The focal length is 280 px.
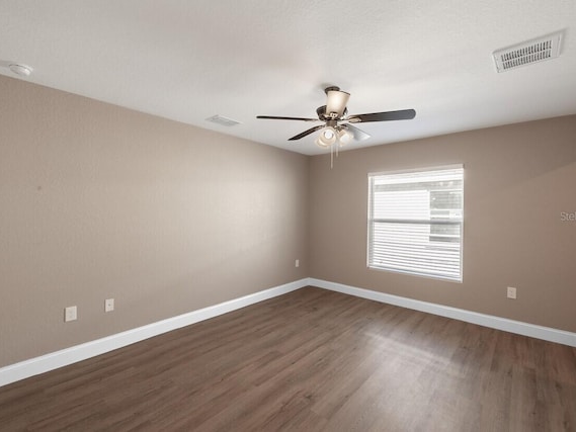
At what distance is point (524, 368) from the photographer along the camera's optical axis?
2.54m

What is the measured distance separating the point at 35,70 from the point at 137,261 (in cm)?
188

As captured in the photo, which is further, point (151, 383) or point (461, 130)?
point (461, 130)

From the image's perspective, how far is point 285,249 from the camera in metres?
4.89

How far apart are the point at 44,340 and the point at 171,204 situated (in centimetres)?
169

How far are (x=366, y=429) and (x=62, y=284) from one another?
2.78 m

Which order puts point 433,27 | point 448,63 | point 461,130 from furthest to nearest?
point 461,130, point 448,63, point 433,27

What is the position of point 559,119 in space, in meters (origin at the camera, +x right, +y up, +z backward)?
(2.99, 1.06, -3.07)

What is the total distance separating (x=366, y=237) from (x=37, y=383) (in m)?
4.23

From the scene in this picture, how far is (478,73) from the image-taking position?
84.4 inches

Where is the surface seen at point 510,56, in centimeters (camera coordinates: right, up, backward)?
(152, 109, -190)

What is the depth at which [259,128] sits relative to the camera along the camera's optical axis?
364 cm

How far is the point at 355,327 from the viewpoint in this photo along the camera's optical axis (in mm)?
3430

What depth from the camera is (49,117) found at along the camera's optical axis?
7.95ft

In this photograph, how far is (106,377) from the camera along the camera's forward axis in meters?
2.32

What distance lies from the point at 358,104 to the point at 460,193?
2.05 meters

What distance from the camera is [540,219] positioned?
317 cm

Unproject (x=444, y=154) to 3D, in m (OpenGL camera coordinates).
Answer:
(2.16, 0.85, -3.81)

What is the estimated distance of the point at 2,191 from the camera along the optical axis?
2207 millimetres

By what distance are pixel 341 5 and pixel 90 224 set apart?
2.79 m

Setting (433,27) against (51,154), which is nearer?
(433,27)

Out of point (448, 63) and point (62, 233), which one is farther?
point (62, 233)

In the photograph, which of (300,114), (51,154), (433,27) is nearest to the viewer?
(433,27)
